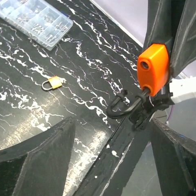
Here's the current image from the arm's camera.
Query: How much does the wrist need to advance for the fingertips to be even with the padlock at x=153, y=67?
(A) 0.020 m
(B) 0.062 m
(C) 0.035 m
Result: (C) 0.035 m
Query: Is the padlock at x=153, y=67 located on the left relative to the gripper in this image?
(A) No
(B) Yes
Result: (A) No
